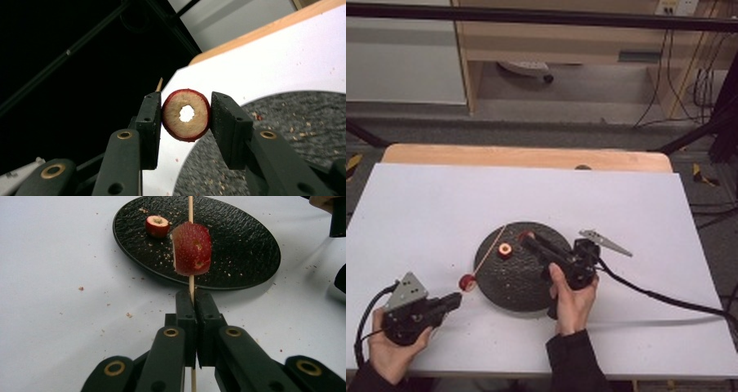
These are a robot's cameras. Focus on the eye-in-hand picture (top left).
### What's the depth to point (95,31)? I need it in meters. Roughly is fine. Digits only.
1.14

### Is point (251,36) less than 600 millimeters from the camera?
Yes.

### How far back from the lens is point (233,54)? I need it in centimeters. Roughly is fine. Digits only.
41

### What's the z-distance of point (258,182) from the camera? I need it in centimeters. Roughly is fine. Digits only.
6

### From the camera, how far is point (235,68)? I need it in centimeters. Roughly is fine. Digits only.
36

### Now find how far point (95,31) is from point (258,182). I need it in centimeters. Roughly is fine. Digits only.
128

